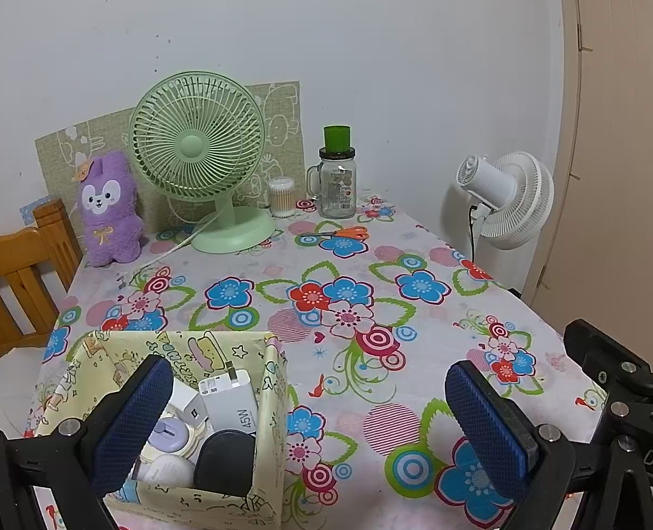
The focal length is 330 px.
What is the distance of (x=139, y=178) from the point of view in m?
0.612

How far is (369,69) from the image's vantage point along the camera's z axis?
689mm

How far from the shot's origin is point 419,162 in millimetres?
875

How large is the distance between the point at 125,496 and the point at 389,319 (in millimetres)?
365

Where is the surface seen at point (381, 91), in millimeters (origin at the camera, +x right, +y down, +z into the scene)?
(142, -431, 729)

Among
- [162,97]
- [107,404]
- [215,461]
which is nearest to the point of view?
[107,404]

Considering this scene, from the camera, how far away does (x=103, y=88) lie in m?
0.483

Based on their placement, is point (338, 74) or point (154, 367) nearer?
point (154, 367)

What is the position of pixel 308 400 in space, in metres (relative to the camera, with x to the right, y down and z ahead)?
(-0.018, 0.143, 0.328)

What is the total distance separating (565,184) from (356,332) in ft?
3.965

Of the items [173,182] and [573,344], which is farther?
[173,182]

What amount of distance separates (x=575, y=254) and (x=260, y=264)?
1.282 meters

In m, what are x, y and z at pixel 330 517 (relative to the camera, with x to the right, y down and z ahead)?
(0.007, 0.214, 0.219)

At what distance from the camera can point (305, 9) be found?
564 millimetres

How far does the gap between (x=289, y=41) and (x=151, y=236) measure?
534mm

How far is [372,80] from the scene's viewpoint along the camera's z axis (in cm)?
70.8

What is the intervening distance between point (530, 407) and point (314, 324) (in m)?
0.293

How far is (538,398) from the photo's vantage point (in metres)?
0.300

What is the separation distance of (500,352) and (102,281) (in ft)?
2.185

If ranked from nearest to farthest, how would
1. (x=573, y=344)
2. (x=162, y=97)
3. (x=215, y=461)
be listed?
(x=573, y=344) → (x=215, y=461) → (x=162, y=97)

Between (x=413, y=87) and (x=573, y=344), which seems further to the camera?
(x=413, y=87)

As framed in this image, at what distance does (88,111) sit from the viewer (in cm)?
49.0

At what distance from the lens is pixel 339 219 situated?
0.690 metres
